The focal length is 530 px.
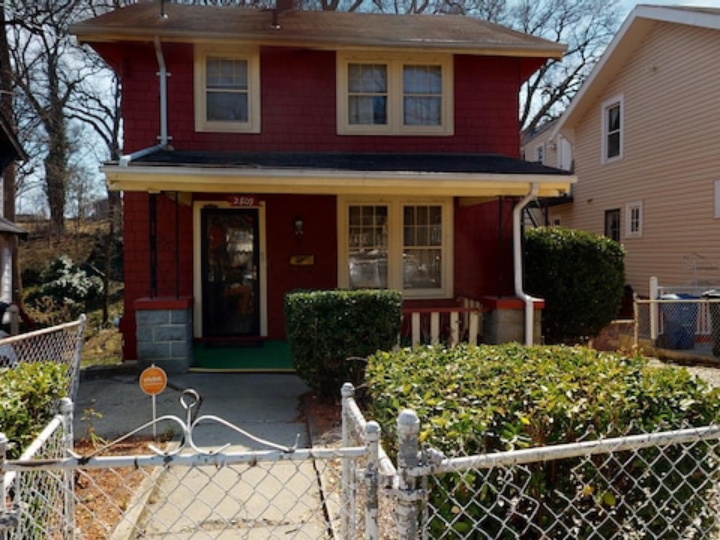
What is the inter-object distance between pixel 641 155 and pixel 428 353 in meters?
13.4

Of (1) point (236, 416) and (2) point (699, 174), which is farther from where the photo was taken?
(2) point (699, 174)

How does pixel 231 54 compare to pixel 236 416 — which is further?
pixel 231 54

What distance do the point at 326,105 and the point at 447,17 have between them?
13.4ft

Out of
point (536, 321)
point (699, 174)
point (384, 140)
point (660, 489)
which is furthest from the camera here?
point (699, 174)

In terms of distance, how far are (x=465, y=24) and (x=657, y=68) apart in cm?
614

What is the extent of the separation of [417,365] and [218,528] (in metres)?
1.48

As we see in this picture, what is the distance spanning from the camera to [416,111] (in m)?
9.31

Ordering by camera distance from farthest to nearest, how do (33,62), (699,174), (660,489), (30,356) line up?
(33,62)
(699,174)
(30,356)
(660,489)

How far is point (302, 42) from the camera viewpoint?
851cm

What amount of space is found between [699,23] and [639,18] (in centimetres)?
205

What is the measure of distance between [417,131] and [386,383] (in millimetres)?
7289

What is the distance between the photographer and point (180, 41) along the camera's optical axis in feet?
27.2

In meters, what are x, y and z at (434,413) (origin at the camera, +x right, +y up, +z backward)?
(0.32, -0.62, -2.28)

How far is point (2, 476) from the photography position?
140cm

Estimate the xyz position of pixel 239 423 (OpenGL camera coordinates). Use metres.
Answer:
(-1.18, -1.51, -5.11)

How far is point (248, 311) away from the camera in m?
8.80

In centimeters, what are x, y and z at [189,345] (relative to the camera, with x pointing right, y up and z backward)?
(-236, -105, -719)

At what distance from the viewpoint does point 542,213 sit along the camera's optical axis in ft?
67.2

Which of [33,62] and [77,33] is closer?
[77,33]

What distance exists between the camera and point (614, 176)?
1527cm

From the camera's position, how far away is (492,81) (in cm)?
945

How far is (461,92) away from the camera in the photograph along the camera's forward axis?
30.7 ft
